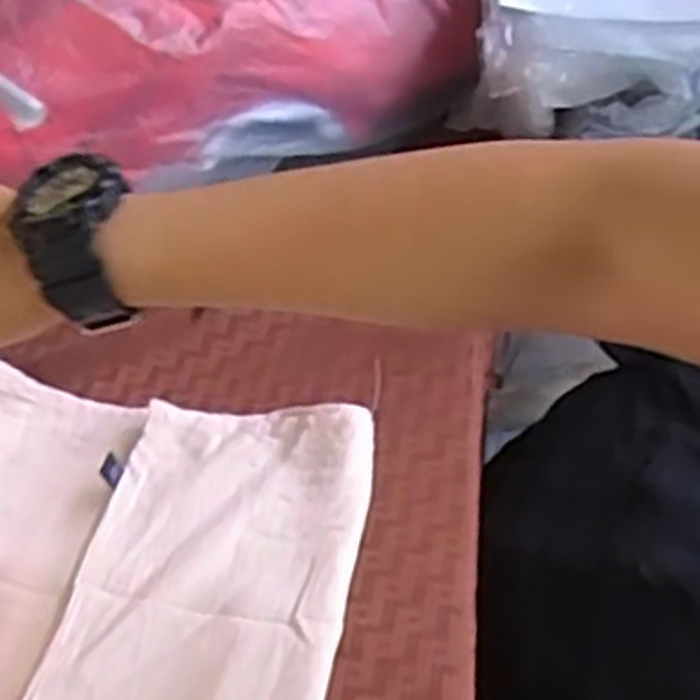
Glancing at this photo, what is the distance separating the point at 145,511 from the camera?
570 millimetres

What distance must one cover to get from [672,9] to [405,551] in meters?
0.389

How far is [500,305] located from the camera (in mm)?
394

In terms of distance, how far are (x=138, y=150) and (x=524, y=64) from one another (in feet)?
0.796

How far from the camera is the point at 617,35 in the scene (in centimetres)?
62.1

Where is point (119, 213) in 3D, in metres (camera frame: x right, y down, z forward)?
(-0.093, -0.056, 0.405)

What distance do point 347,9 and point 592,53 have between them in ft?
0.530

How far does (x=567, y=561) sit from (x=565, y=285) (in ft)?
0.853

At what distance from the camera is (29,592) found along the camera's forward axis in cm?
54.6

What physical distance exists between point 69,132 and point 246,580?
0.875ft

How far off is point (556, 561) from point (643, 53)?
30.9cm

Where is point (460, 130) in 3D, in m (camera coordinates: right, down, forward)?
(0.086, -0.172, 0.777)

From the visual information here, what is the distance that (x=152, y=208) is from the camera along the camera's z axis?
1.329 ft

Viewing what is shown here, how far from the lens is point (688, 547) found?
1.840ft

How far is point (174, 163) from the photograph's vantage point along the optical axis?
61.8cm

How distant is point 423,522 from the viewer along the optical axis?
1.850 feet

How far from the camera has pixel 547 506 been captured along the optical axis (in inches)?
24.88

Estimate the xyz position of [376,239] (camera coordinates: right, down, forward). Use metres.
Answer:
(0.010, -0.044, 0.397)
